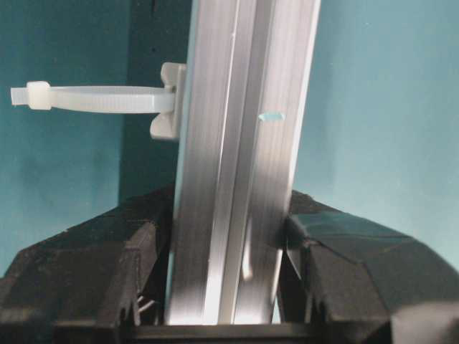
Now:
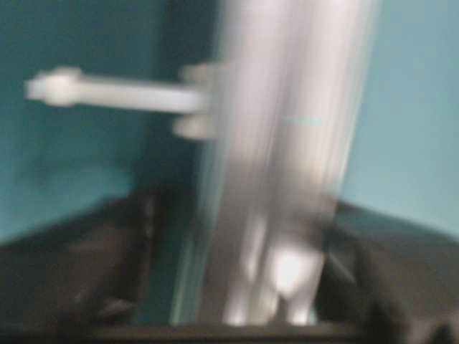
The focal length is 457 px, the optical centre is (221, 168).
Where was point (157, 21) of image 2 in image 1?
[133, 19]
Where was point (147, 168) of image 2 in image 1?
[135, 160]
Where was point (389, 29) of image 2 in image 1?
[362, 10]
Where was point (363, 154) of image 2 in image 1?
[343, 135]
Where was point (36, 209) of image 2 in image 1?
[35, 204]
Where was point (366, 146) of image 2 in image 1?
[345, 127]
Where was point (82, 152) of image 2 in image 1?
[73, 148]
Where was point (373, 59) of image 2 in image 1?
[347, 41]
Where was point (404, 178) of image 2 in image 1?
[384, 155]
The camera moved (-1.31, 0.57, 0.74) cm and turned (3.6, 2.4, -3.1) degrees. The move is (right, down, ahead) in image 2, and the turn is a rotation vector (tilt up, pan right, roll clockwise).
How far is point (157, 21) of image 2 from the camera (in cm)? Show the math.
Same point in image 1: (133, 19)
Lens distortion: small
With the camera's turn undone = (133, 19) rotated by (-3.6, -2.4, 3.1) degrees = (122, 44)
Shift in x = 122 - 157 = -35 px
Pixels from centre = 122 - 221 = -99 px
Depth = (focal length × move right - pixels from centre × move ahead) / shift = (457 × (-1.31) - (-99) × 0.74) / (-35) = (-598.67 - (-73.26)) / (-35) = -525.41 / (-35) = 15.0 cm
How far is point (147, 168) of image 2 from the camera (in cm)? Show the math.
Same point in image 1: (135, 160)
Lens distortion: small
With the camera's turn undone = (135, 160) rotated by (-3.6, -2.4, 3.1) degrees = (115, 184)
Shift in x = 115 - 147 = -32 px
Pixels from centre = 115 - 221 = -106 px
Depth = (focal length × move right - pixels from centre × move ahead) / shift = (457 × (-1.31) - (-106) × 0.74) / (-32) = (-598.67 - (-78.44)) / (-32) = -520.23 / (-32) = 16.3 cm
